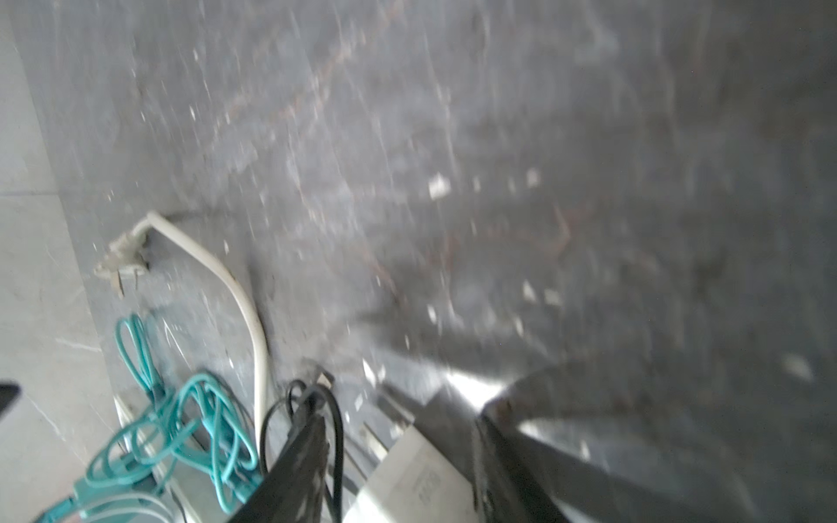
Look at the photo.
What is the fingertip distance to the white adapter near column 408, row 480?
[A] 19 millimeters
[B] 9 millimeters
A
